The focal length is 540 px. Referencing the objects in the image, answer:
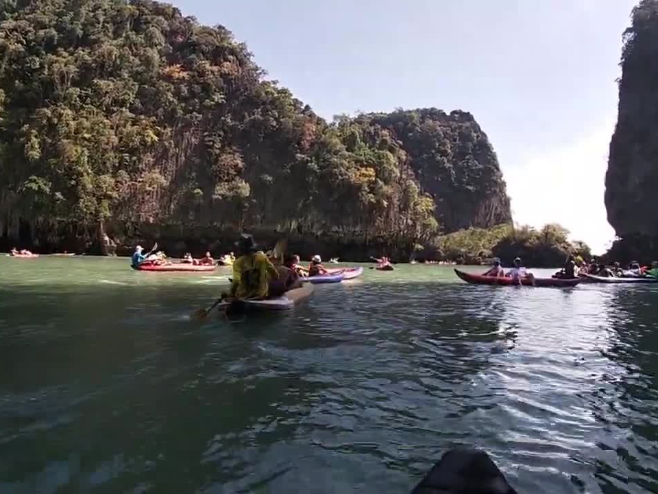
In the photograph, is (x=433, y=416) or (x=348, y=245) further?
(x=348, y=245)

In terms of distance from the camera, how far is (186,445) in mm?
3949

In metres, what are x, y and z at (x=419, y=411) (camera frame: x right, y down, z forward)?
(0.83, 1.51, 4.99)

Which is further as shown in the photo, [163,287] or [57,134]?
[57,134]

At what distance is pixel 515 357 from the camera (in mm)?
7603

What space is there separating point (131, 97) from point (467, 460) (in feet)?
154

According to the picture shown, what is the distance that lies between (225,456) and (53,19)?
169 feet

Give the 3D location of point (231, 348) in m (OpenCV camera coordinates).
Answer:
(-1.36, 1.40, 7.48)

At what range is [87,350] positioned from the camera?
6.96 metres

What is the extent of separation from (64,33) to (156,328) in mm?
45318

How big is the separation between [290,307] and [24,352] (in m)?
5.05

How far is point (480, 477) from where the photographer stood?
2.02 meters

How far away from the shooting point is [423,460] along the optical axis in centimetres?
386

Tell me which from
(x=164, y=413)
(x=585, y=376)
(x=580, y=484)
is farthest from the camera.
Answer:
(x=585, y=376)

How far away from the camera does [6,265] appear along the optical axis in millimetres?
23535

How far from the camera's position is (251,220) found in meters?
45.7

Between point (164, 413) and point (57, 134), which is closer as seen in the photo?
point (164, 413)

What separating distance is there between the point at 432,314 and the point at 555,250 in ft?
147

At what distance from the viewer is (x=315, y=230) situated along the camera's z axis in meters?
49.4

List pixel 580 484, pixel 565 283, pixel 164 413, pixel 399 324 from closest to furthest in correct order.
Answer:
pixel 580 484 → pixel 164 413 → pixel 399 324 → pixel 565 283

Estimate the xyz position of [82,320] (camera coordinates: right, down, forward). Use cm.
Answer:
(-429, 128, 935)

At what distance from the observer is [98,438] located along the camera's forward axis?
157 inches

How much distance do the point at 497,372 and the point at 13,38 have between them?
1902 inches
